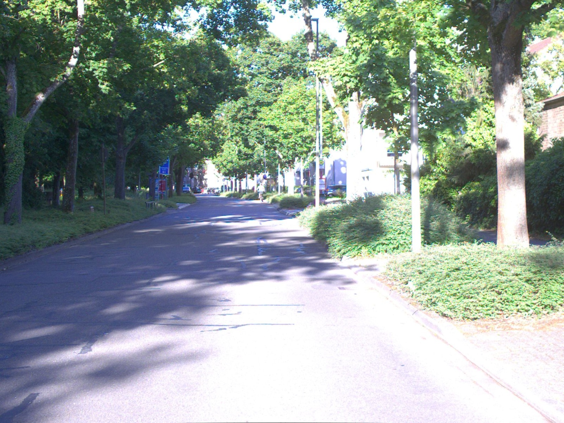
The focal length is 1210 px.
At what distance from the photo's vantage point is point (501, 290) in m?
13.4

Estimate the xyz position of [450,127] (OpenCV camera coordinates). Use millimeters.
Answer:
(4088, -2025, 29340)

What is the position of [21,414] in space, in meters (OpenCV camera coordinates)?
(-1.81, 1.40, 8.37)

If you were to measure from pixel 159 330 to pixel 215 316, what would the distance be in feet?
4.46

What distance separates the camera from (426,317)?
14242 mm

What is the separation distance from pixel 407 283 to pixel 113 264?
7.82 meters

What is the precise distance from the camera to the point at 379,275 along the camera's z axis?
19.8m

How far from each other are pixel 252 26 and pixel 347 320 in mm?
33149

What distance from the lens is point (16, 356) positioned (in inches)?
451

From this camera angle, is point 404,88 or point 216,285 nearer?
point 216,285

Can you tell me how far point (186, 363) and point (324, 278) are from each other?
32.5 ft

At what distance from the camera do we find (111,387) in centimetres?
953

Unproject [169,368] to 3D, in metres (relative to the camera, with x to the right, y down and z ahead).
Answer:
(-0.97, 1.35, 10.42)

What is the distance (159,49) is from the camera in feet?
157

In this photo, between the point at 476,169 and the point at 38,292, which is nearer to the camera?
the point at 38,292

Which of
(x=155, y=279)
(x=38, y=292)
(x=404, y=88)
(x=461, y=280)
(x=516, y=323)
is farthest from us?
(x=404, y=88)

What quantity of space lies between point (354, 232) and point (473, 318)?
12918 mm

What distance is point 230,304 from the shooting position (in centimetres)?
1610

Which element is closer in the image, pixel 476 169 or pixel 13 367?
pixel 13 367

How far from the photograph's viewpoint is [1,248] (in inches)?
950

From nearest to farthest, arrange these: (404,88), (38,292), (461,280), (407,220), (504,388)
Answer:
(504,388) < (461,280) < (38,292) < (407,220) < (404,88)

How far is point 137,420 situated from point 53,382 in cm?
193

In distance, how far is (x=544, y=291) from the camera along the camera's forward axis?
43.3 feet
